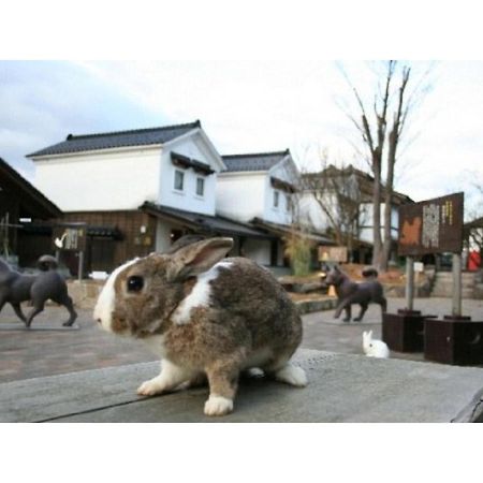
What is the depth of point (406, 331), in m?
3.06
